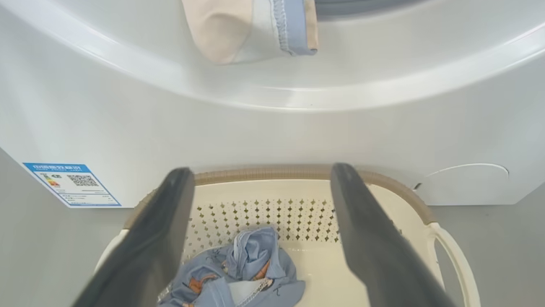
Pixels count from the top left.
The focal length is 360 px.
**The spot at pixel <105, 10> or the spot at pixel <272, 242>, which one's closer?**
The spot at pixel <105, 10>

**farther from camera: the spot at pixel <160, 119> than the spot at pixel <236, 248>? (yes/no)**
No

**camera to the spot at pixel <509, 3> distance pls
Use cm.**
21.5 cm

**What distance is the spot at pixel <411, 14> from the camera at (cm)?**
22.4 cm

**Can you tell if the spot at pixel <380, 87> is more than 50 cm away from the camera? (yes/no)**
No

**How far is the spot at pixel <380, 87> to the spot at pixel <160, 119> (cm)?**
17.8 cm

